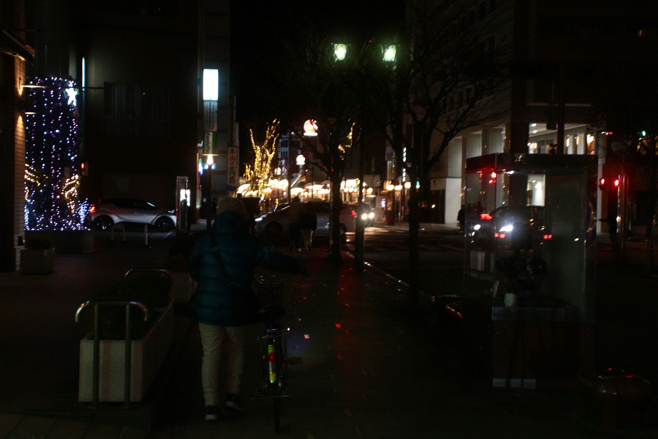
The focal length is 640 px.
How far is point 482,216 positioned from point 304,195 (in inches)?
2666

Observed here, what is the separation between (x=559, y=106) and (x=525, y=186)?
36.8ft

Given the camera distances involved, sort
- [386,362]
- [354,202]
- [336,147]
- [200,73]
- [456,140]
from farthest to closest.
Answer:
[354,202]
[456,140]
[200,73]
[336,147]
[386,362]

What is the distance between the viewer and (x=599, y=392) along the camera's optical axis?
564 cm

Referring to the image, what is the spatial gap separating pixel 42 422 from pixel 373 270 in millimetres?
13168

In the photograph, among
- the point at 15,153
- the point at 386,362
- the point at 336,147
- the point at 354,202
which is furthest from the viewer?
the point at 354,202

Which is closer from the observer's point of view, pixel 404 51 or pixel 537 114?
pixel 404 51

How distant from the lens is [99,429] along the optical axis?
16.4ft

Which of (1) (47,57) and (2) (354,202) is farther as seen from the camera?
(2) (354,202)

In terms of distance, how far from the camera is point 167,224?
106 ft

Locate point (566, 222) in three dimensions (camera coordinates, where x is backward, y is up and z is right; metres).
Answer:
(-7.26, -0.03, 2.68)

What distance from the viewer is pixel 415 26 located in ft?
37.5

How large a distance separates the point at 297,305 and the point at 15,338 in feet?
14.7

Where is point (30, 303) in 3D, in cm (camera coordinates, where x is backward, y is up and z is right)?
(-1033, -135, -479)

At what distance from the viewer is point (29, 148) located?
1962 cm

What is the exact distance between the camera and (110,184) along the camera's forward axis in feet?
121

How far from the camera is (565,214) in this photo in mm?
7270

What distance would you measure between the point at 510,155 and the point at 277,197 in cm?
6034

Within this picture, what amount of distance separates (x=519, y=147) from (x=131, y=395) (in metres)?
37.5

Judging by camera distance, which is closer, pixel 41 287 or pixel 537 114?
pixel 41 287

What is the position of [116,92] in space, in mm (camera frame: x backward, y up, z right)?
(-35875, 7104, -11863)

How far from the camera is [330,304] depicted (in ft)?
38.4

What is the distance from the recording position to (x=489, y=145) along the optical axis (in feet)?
141
